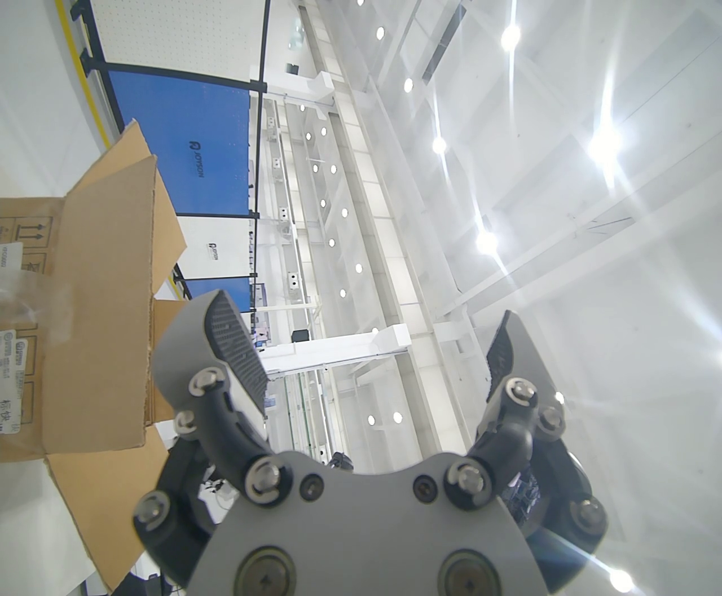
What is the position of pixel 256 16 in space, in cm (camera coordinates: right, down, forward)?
(-71.9, -178.8, 157.6)

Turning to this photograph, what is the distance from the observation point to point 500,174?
156.26 inches

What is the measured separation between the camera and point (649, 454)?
8.839 feet

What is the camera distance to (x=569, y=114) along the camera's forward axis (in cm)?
307.5

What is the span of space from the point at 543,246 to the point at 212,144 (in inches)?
155.57

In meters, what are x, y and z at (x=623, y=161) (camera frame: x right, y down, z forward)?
(2.768, -1.486, 2.715)

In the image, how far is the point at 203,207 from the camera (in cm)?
274.5

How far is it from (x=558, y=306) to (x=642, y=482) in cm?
225.2

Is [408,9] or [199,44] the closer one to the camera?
[199,44]

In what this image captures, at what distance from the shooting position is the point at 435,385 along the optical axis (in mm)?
4840

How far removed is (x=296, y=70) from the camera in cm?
745.7

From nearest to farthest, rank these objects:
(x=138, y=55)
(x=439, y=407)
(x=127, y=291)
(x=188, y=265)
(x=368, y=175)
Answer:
1. (x=127, y=291)
2. (x=138, y=55)
3. (x=188, y=265)
4. (x=439, y=407)
5. (x=368, y=175)

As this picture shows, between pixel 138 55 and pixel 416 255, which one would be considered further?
pixel 416 255

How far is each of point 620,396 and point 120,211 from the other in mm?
4332

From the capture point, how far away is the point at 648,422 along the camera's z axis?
2711 mm

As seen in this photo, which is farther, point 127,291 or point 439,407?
point 439,407

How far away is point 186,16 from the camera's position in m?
1.484

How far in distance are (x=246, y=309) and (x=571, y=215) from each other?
5008mm

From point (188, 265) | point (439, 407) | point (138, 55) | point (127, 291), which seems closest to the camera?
point (127, 291)

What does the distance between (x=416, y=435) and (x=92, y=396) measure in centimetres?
562.4

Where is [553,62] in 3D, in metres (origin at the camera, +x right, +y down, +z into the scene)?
(2.325, -2.984, 3.125)

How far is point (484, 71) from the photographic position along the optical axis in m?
3.940

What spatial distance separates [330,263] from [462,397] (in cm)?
468.0
